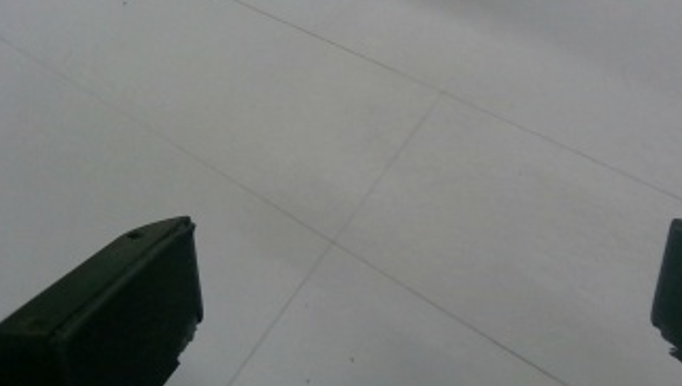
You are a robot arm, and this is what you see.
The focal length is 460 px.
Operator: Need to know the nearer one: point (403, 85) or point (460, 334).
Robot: point (460, 334)
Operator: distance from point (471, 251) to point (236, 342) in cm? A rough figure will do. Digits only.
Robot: 10
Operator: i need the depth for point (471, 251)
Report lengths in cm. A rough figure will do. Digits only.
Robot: 19
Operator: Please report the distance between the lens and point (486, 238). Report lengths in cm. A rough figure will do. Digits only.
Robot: 19
